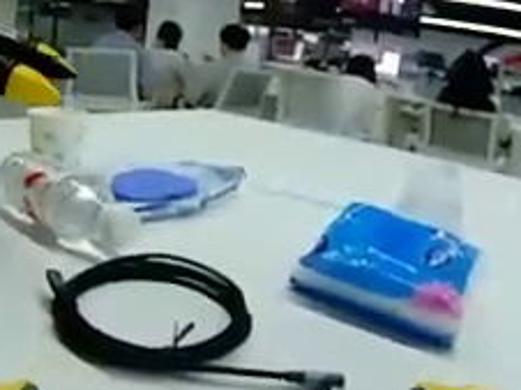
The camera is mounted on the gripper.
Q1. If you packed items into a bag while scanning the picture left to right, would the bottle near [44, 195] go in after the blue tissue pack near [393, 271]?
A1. no

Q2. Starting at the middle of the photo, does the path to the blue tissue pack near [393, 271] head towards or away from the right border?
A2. towards

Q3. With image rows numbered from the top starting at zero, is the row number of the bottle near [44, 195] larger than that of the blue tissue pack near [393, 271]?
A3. no

